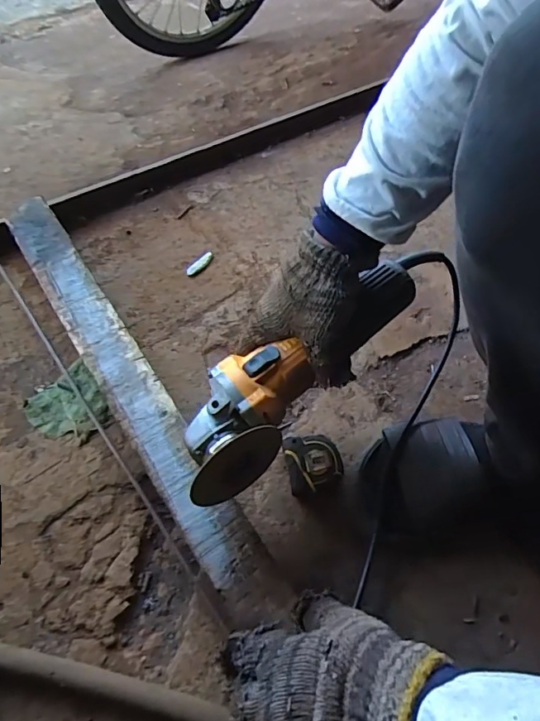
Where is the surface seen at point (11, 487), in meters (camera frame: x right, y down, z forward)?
(-0.268, 0.132, 0.501)

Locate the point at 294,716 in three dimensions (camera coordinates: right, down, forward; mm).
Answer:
(16, 226, 307)

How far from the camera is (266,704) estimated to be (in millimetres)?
321

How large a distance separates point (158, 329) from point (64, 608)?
0.32m

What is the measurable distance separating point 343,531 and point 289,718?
181mm

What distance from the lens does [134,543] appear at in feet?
1.56

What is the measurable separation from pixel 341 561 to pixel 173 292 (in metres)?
0.39

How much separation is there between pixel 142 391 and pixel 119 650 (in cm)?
23.5

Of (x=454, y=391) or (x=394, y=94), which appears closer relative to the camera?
(x=394, y=94)

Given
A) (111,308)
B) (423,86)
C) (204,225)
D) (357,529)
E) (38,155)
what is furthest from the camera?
(38,155)

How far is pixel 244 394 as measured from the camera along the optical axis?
403 millimetres

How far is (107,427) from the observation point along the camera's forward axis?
53.2 cm

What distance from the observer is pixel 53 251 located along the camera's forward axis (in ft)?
1.97

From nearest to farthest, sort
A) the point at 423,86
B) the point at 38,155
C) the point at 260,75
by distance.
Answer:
the point at 423,86 → the point at 38,155 → the point at 260,75

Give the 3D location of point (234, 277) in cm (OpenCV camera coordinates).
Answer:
(-4.9, -11.6, 65.2)

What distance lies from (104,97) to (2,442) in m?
0.81

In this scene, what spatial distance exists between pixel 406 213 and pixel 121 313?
15.59 inches

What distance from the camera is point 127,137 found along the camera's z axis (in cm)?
83.9

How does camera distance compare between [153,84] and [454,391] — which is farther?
[153,84]

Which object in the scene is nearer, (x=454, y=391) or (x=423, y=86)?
(x=423, y=86)

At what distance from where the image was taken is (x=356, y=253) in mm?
382

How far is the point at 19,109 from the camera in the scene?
980 mm

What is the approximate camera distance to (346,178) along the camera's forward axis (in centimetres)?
37.7
